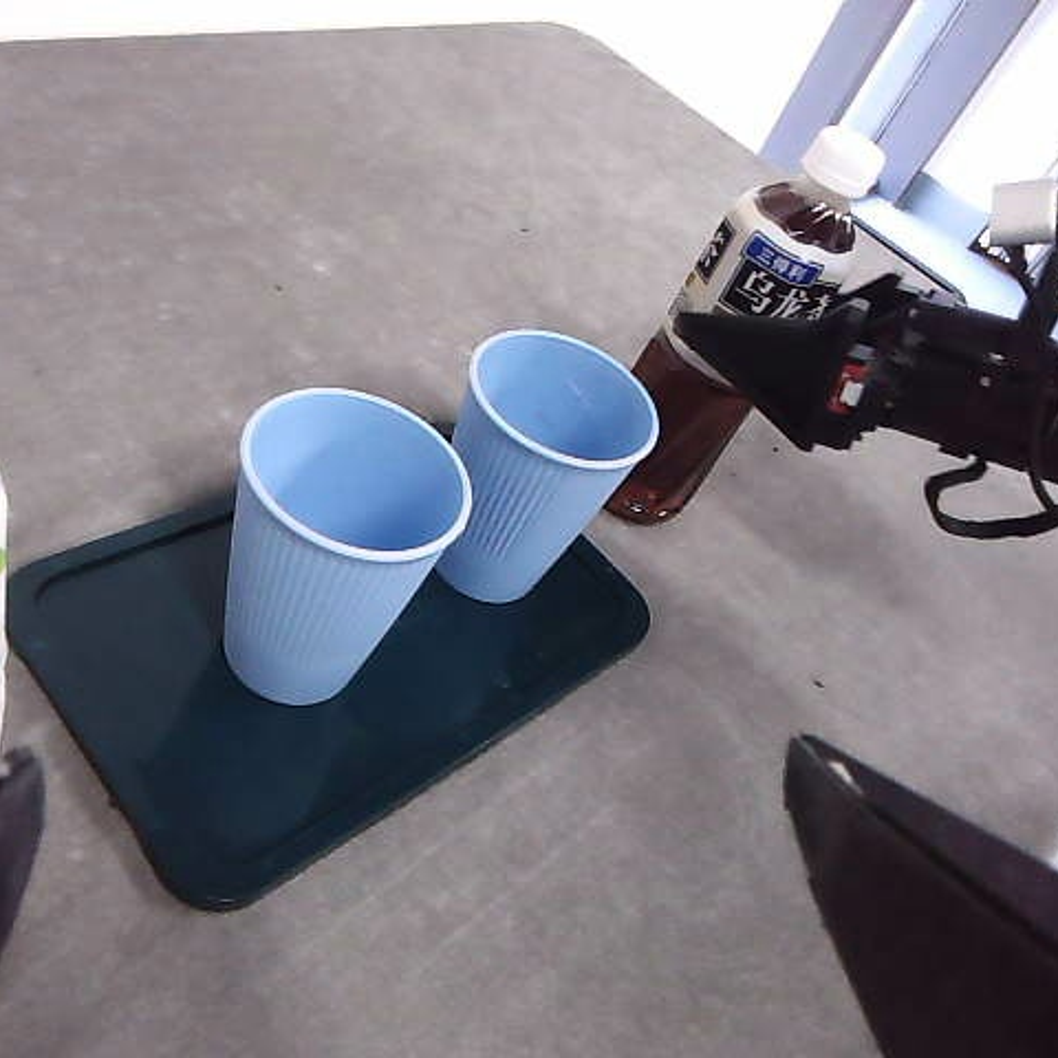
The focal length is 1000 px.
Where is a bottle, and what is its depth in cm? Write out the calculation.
Position in the image: (776, 258)
Opposite edges: (616, 512), (857, 134)
Size in pixels = √((857 - 616)² + (512 - 134)²) = 448 px
True size ≈ 21.4 cm
Distance from the camera = focal length × true size / size in pixels = 1000 × 21.4 / 448 = 47.8 cm
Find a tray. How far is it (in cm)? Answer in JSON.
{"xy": [236, 787], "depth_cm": 37.5}
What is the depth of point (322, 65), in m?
0.824
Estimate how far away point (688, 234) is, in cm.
82.0
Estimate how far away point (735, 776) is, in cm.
45.5
